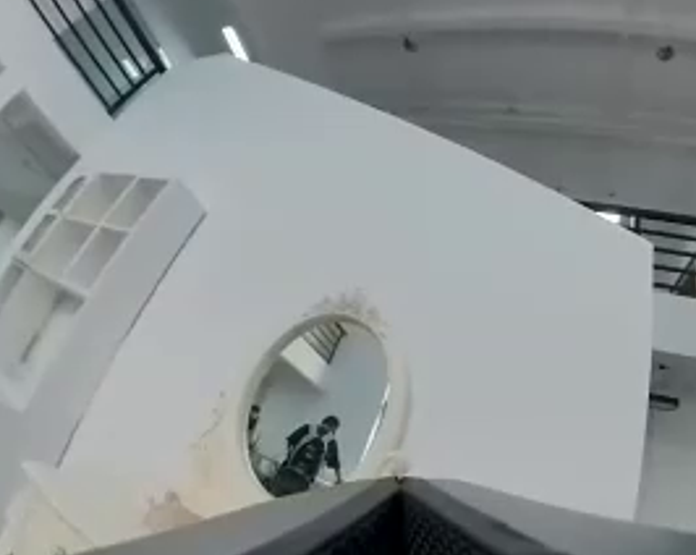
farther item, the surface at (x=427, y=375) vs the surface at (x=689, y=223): surface at (x=689, y=223)
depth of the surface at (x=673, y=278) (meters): 3.06
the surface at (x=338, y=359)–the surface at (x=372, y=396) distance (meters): 0.17
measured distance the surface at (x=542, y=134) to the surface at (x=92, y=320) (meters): 5.18
